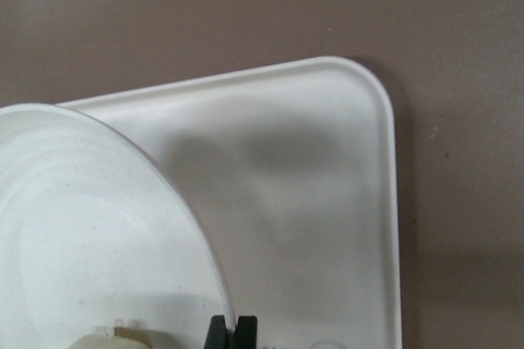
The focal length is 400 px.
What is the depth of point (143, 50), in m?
0.250
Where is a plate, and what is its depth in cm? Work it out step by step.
Pixel: (66, 240)
Endpoints: (0, 109), (83, 335)
Size in the image = sqrt((83 - 0)^2 + (335 - 109)^2) = 241 px
True size: about 11.7 cm
Depth = focal length * true size / size in the image = 400 * 11.7 / 241 = 19.4 cm
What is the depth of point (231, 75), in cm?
22.1
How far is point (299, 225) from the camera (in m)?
0.222
